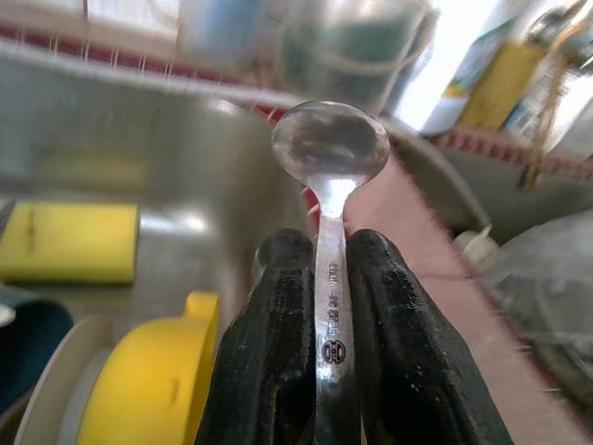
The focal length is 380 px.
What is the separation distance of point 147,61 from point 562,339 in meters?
0.457

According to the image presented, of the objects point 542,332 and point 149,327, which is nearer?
point 149,327

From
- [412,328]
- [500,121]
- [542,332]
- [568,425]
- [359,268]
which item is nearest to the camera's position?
[412,328]

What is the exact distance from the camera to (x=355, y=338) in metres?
0.073

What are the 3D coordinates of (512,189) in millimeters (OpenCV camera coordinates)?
(250, -37, 436)

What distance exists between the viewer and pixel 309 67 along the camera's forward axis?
278mm

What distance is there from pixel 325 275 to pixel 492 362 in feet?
0.395

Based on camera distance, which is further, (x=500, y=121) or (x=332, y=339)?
(x=500, y=121)

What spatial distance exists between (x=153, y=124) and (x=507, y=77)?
361 millimetres

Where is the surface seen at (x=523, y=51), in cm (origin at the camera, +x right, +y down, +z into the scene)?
(23.2, -17.6, 38.5)

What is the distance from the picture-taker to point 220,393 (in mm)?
55

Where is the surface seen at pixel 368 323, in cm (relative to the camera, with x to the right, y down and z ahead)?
(1.2, 1.9, 6.8)

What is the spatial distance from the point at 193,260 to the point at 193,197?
2.34 inches

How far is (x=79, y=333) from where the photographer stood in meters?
0.183

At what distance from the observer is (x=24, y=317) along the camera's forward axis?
0.201 metres

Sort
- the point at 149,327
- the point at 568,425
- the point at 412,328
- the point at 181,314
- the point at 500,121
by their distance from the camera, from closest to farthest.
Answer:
1. the point at 412,328
2. the point at 568,425
3. the point at 149,327
4. the point at 181,314
5. the point at 500,121

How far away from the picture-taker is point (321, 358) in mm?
71

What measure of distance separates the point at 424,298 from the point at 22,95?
32.0cm

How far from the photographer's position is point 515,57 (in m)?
0.386

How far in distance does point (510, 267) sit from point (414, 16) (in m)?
0.282

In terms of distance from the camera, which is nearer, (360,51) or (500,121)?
(360,51)

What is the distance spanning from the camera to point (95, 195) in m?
0.335

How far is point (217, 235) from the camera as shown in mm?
349
